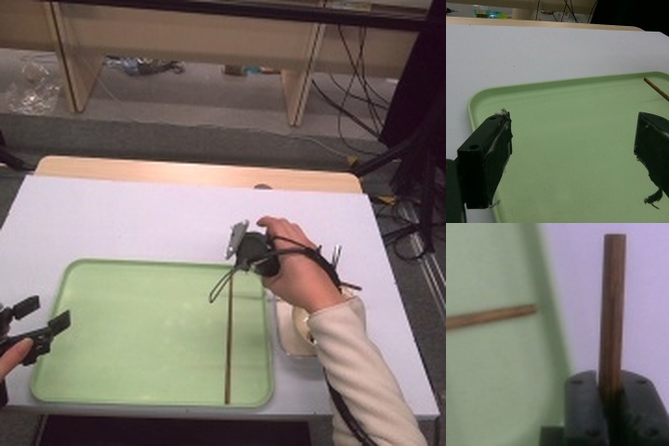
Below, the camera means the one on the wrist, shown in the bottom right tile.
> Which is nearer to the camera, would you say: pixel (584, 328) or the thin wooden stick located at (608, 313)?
The thin wooden stick located at (608, 313)
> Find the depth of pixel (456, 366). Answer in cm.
~16.6 cm
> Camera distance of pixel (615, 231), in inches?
~8.5 in
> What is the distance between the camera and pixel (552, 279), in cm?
~18.0 cm
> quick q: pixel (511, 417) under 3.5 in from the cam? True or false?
False
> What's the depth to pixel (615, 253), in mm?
~98 mm
